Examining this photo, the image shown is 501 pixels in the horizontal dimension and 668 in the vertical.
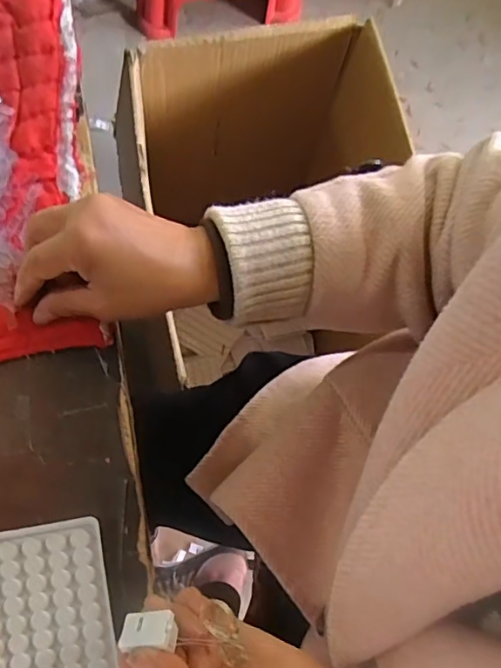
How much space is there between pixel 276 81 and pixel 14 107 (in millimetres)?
501

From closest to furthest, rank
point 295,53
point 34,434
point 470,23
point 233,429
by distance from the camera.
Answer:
point 34,434, point 233,429, point 295,53, point 470,23

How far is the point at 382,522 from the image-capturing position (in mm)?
227

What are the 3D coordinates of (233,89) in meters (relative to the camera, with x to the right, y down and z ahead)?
(-0.032, -0.332, 0.835)

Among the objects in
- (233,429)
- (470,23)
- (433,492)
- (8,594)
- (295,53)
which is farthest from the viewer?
(470,23)

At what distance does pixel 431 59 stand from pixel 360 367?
1.254m

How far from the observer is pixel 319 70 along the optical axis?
837 mm

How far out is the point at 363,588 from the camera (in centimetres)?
23.1

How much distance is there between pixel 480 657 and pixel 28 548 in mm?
259

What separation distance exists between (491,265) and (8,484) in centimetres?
30.1

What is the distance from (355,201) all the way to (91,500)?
256 millimetres

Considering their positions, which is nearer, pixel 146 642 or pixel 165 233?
pixel 146 642

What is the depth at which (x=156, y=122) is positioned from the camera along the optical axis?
850 mm

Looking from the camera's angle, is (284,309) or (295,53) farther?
(295,53)

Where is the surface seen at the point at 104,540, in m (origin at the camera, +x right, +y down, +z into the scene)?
(-0.097, 0.136, 0.319)

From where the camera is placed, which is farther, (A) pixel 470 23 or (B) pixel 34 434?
(A) pixel 470 23

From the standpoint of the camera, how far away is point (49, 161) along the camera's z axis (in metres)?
0.411

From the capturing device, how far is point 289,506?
382 millimetres

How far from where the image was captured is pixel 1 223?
390 millimetres

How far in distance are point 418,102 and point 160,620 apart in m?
1.429

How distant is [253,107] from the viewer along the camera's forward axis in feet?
2.861

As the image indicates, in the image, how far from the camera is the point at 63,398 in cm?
35.6

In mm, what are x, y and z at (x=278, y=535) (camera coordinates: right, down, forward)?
(20, 149, 371)
